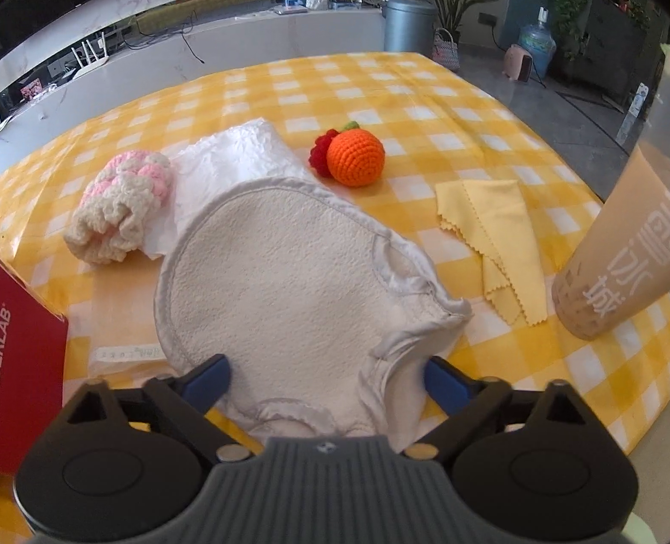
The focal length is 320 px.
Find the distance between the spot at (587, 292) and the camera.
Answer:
Around 13.5 cm.
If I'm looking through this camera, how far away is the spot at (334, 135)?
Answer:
Around 20.8 cm.
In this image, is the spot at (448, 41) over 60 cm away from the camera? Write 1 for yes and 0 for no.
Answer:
1
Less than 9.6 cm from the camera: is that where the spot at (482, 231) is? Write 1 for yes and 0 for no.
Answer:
0
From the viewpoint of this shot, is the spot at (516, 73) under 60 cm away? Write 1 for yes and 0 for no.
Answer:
0
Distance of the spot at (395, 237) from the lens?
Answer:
Around 15.9 cm.
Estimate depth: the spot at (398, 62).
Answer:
Around 37.6 cm.
